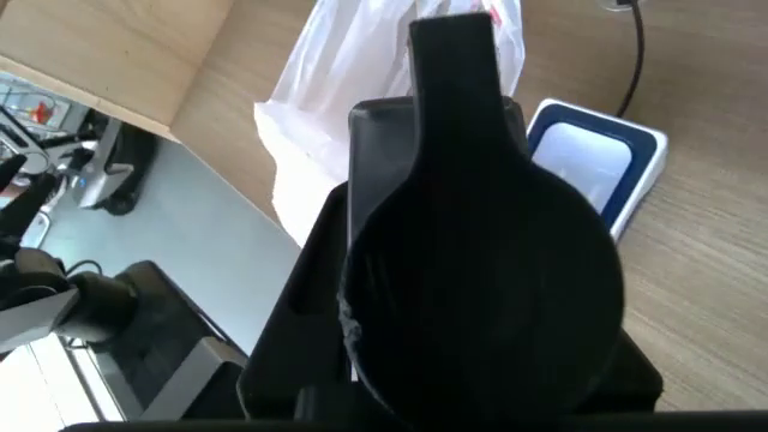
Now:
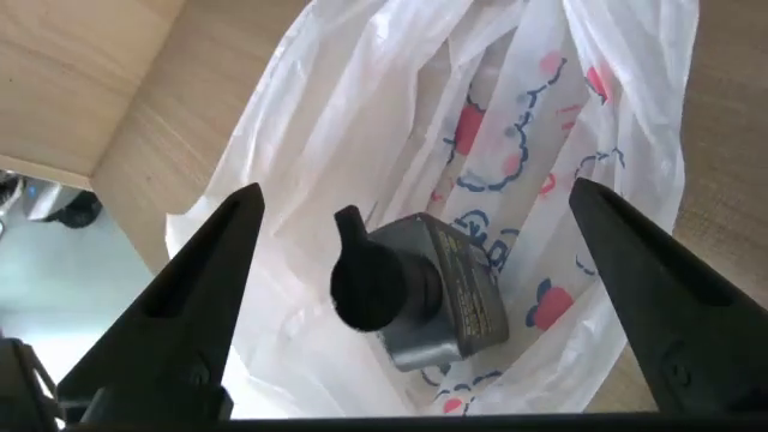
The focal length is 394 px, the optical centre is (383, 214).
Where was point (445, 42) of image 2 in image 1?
[414, 3]
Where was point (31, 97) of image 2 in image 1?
[137, 65]
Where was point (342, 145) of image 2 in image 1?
[353, 67]
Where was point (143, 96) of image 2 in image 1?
[207, 65]
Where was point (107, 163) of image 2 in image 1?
[183, 115]
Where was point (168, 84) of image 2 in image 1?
[227, 54]
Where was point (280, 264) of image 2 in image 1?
[319, 127]
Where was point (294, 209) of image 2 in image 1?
[325, 108]
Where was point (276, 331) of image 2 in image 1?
[321, 148]
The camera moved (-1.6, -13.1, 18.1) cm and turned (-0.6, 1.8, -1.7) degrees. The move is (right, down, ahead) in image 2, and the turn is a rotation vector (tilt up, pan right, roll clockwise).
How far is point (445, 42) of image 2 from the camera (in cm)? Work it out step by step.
Match in image 1: (414, 3)
Lens distortion: small
With the camera's turn undone = (414, 3) rotated by (0.6, -1.8, 1.7) degrees = (408, -1)
Parallax in y = -1 - 42 = -43 px
Pixels from centre = -1 - 214 = -215 px
Depth = (focal length * move down - pixels from centre * move ahead) / parallax = (394 * (-13.1) - (-215) * 18.1) / (-43) = (-5161.4 - (-3891.5)) / (-43) = -1269.9 / (-43) = 29.5 cm
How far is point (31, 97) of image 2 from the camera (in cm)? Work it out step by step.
Match in image 1: (137, 65)
Lens distortion: small
With the camera's turn undone = (137, 65) rotated by (0.6, -1.8, 1.7) degrees = (123, 50)
Parallax in x = 123 - 31 = 92 px
Pixels from centre = 123 - 383 = -260 px
Depth = (focal length * move right - pixels from centre * move ahead) / parallax = (394 * (-1.6) - (-260) * 18.1) / 92 = (-630.4 - (-4706)) / 92 = 4075.6 / 92 = 44.3 cm
